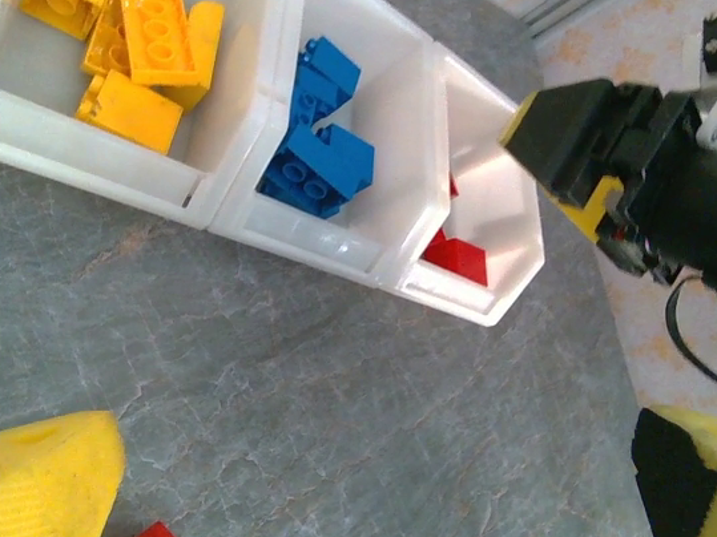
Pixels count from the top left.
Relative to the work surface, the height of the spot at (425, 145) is 7.7 cm.
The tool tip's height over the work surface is 19.3 cm.
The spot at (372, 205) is 3.0 cm above the work surface.
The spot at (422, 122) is 7.5 cm above the work surface.
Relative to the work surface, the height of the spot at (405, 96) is 6.0 cm.
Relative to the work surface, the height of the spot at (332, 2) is 6.3 cm.
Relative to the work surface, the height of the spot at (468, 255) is 3.4 cm.
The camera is 26.7 cm above the work surface.
